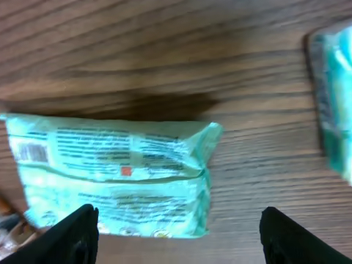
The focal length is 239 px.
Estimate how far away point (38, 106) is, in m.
0.145
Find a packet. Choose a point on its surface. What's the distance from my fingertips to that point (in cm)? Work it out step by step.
Where the fingertips would meet: at (184, 218), depth ~ 9.5 cm
Packet: at (110, 172), depth ~ 12.8 cm
Forward = object depth - fingertip depth = 12.8 - 9.5 = 3.3 cm
Right of the fingertips ~ -4.0 cm
Down from the fingertips ~ -1.2 cm
Total distance = sqrt(forward**2 + right**2 + down**2) = sqrt(3.3**2 + (-4.0)**2 + (-1.2)**2) = 5.3 cm
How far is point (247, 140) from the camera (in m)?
0.140
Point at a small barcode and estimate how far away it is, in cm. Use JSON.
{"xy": [31, 153], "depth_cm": 13.4}
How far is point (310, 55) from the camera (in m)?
0.114
